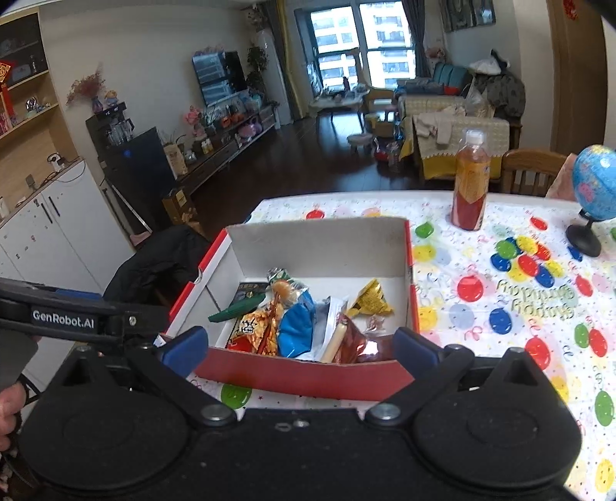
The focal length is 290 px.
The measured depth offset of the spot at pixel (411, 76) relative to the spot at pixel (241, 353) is 3.45 m.
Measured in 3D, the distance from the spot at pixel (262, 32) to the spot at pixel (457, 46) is 2.92 m.
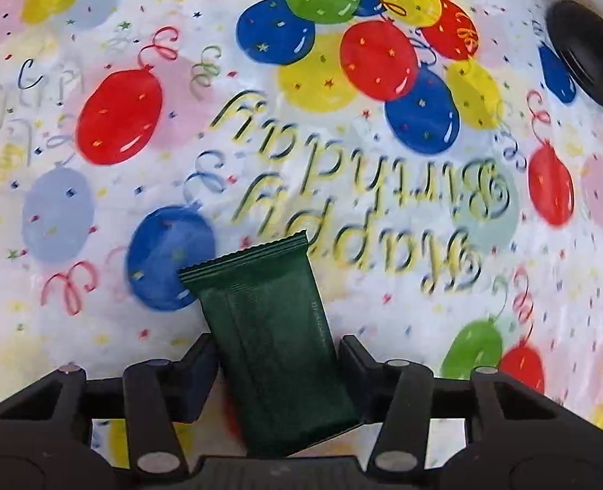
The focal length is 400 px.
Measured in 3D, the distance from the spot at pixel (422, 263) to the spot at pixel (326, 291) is 0.05 m.
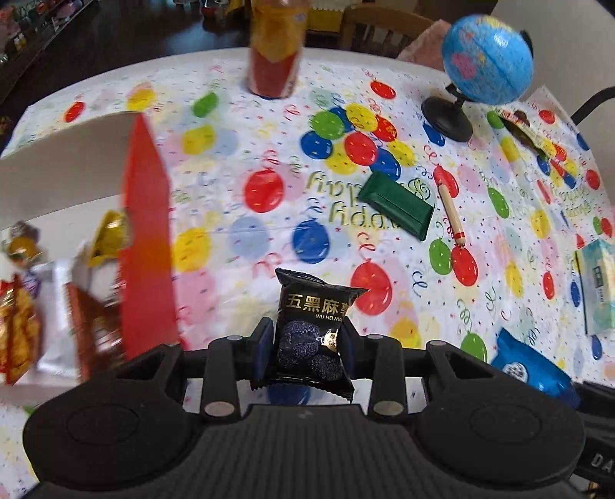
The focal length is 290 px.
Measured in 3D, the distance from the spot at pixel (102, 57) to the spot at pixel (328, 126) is 2.32 m.
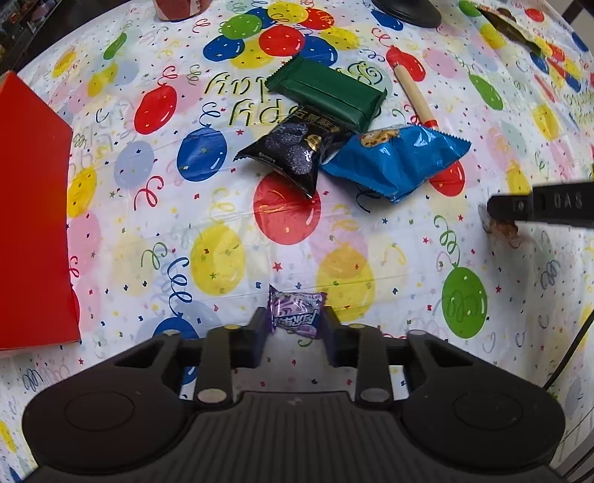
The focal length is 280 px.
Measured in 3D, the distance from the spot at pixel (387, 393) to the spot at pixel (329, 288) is 0.11 m.
